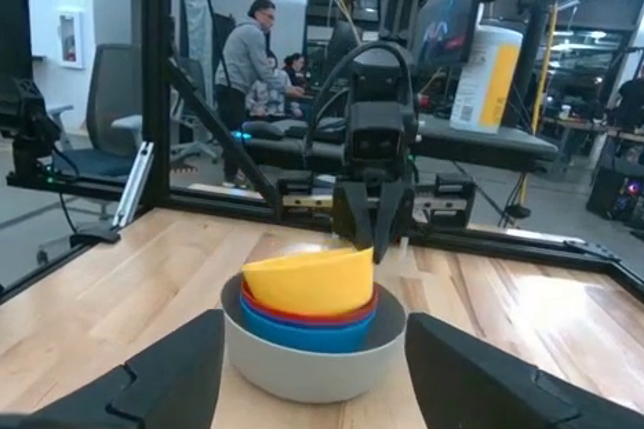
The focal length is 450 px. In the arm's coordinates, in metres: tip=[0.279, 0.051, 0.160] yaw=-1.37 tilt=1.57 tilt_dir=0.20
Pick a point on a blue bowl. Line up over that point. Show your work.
Blue bowl: pixel (306, 335)
Going straight down, the gripper lands: below the picture
Gap right in the picture: about 0.020 m
Gap up in the picture: about 0.187 m
Picture right, in the arm's axes = (cos(yaw), sin(yaw)) = (cos(-1.37), sin(-1.37)) = (0.199, -0.980)
Picture up, in the arm's axes = (-sin(yaw), cos(yaw)) = (0.980, 0.199)
Move = gap right * picture right + gap up * picture up = 0.020 * (0.199, -0.980) + 0.187 * (0.980, 0.199) = (0.187, 0.018) m
Goal = tip + move = (0.279, 0.051) + (0.187, 0.018) = (0.466, 0.069) m
Length of the move = sqrt(0.187^2 + 0.018^2) = 0.188 m
Lined up before the move (within 0.02 m)? 0.188 >= 0.02, so no
